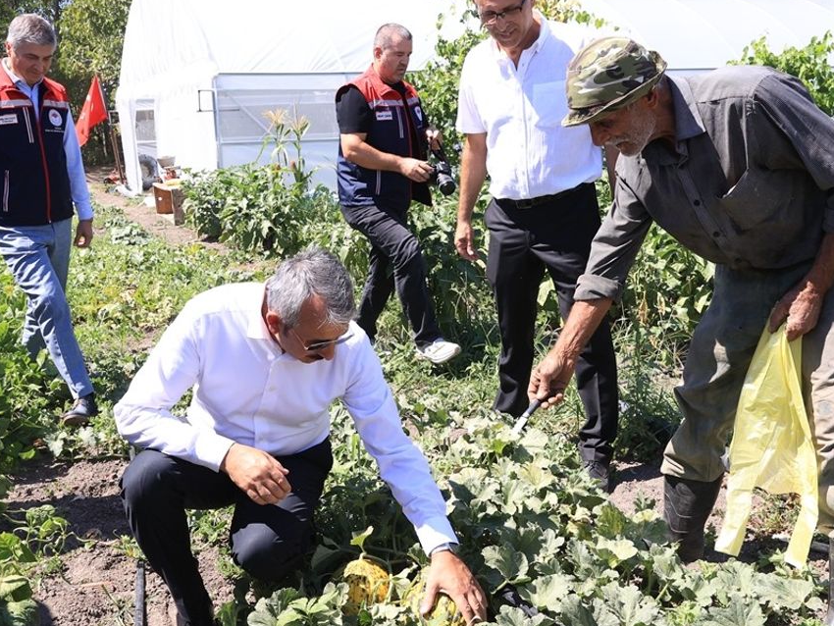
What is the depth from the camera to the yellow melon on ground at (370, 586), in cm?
277.0
